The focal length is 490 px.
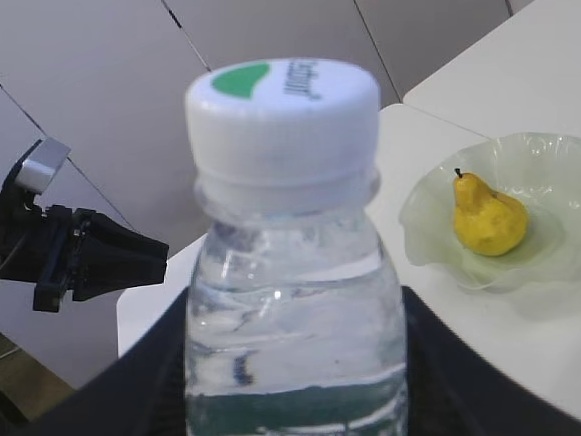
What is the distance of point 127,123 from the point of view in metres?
1.174

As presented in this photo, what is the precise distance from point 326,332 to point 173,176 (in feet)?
3.974

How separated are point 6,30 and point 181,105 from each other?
384 mm

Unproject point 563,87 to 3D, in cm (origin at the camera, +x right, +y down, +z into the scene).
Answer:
(38.5, -18.4, 68.5)

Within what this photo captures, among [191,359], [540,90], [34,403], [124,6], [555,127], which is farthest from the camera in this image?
[34,403]

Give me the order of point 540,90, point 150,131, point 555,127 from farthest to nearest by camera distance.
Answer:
point 150,131, point 540,90, point 555,127

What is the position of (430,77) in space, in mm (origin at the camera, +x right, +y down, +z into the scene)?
(265, -266, 919)

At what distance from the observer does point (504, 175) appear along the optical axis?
582 mm

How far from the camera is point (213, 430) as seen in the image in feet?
0.303

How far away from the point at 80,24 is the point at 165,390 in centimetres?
115.1

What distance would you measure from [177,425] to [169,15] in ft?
3.781

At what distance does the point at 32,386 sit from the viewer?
197.2 centimetres

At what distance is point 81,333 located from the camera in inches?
52.93

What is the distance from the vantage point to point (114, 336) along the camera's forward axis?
1380 mm

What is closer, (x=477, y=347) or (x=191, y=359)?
(x=191, y=359)

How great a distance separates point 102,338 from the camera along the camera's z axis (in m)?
1.371

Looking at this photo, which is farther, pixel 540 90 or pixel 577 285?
pixel 540 90

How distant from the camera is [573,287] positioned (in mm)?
463

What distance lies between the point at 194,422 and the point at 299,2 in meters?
1.216

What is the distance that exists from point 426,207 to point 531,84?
1.026 feet

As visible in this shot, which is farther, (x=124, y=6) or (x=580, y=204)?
(x=124, y=6)

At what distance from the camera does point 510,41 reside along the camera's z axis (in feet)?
2.818

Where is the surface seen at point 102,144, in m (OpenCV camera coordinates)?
(-0.448, -0.176, 1.178)
